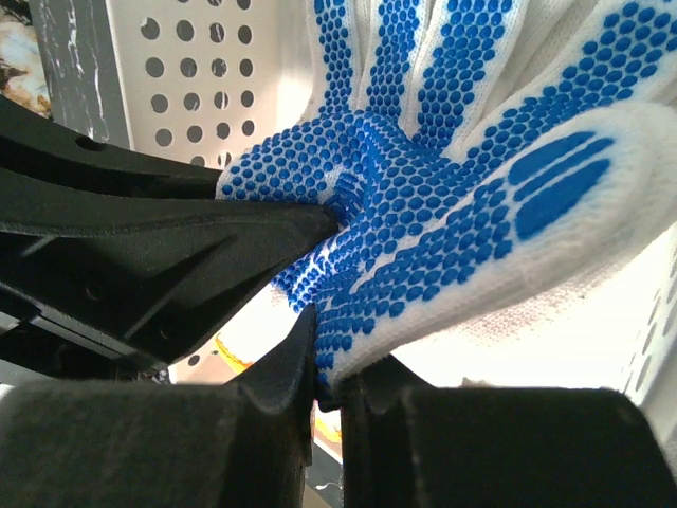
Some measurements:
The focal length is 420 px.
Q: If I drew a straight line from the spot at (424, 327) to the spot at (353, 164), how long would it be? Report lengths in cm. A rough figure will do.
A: ~7 centimetres
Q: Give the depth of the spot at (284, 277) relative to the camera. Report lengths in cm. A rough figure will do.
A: ~15 centimetres
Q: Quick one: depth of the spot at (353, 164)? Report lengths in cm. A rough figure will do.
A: ~14 centimetres
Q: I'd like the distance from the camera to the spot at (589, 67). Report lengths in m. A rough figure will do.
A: ~0.11 metres
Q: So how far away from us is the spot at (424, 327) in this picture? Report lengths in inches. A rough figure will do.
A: ~3 inches
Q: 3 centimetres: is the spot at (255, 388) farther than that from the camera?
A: Yes
